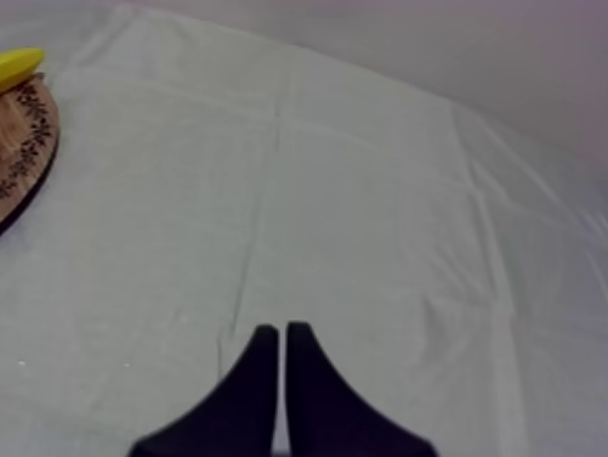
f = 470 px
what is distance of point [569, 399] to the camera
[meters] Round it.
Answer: about 0.32 m
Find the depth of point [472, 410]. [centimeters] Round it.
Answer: about 29 cm
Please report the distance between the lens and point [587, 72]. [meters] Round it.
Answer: about 0.56 m
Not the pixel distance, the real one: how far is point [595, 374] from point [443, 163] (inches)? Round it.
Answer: about 11 in
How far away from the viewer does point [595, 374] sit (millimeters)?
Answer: about 341 mm
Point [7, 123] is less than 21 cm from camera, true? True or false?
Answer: false
